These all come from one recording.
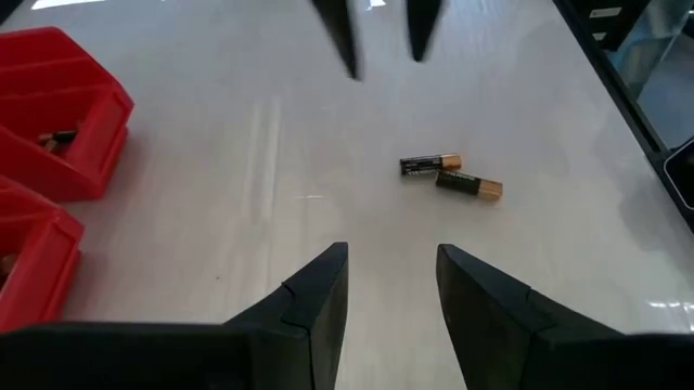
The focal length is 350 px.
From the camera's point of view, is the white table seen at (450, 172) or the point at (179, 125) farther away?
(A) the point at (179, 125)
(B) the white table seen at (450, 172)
(A) the point at (179, 125)
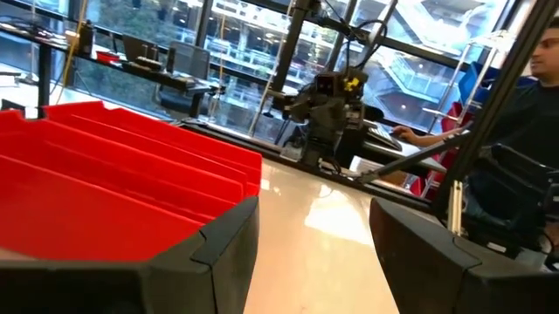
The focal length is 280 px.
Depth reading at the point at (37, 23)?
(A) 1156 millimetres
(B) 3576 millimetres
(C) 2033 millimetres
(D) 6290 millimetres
(C) 2033 millimetres
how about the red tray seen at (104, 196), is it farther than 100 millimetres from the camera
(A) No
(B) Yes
(B) Yes
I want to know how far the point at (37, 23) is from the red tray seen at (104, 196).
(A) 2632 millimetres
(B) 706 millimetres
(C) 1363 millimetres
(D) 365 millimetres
(A) 2632 millimetres
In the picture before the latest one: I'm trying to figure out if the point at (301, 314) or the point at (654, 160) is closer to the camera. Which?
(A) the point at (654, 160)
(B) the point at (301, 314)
(B) the point at (301, 314)
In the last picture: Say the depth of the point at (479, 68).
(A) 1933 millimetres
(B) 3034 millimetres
(A) 1933 millimetres
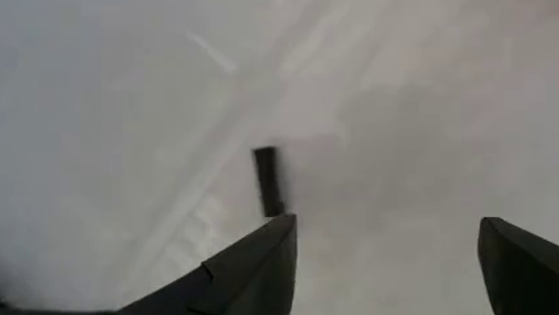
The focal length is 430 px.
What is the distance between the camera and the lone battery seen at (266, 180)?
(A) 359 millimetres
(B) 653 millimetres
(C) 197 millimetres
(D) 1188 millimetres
(C) 197 millimetres
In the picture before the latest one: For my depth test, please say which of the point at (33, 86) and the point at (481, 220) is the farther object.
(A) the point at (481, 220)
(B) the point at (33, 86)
(B) the point at (33, 86)
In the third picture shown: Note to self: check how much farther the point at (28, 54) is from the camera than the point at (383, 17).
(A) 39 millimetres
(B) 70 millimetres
(A) 39 millimetres
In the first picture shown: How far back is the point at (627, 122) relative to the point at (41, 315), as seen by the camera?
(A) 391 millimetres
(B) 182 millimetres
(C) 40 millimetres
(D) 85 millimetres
(D) 85 millimetres
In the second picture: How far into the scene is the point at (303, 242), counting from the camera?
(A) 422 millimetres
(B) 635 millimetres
(A) 422 millimetres
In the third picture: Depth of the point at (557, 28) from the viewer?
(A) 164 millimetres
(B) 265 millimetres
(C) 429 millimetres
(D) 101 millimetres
(A) 164 millimetres
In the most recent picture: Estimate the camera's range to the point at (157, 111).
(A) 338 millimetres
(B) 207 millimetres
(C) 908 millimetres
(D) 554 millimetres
(B) 207 millimetres
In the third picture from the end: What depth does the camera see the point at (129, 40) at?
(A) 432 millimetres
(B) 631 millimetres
(A) 432 millimetres
